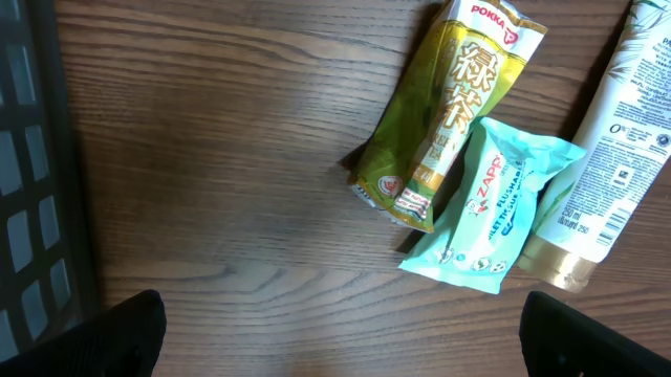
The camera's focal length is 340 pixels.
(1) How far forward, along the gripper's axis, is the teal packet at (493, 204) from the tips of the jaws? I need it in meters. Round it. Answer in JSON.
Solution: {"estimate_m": 0.12}
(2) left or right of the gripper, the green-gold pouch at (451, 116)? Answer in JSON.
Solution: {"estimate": "right"}
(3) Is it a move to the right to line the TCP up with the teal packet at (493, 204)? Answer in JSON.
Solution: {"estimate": true}
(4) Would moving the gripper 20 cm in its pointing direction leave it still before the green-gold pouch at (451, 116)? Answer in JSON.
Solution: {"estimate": false}
